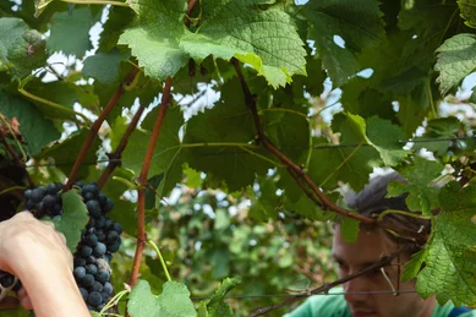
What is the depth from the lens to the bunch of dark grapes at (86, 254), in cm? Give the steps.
Opposite edges: (29, 189), (103, 307)
True span parallel to the image plane ≈ 24.0 cm
Span in pixels = sqrt((103 - 29)^2 + (307 - 189)^2) = 139 px
Focal length ≈ 820 px
Depth = focal length * true span / span in pixels = 820 * 24.0 / 139 = 141.6 cm
